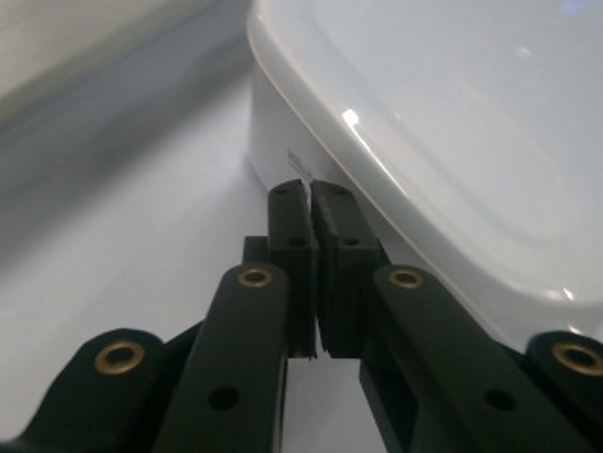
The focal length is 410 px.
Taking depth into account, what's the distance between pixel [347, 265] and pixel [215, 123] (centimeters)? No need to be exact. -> Approx. 10 centimeters
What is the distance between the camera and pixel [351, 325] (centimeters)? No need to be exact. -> Approx. 9 centimeters
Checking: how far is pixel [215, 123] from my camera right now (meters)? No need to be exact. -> Approx. 0.16 meters
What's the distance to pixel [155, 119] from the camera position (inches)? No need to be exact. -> Approx. 6 inches
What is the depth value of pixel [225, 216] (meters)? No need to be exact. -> Approx. 0.14 meters
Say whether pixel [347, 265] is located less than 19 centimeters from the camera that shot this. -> Yes
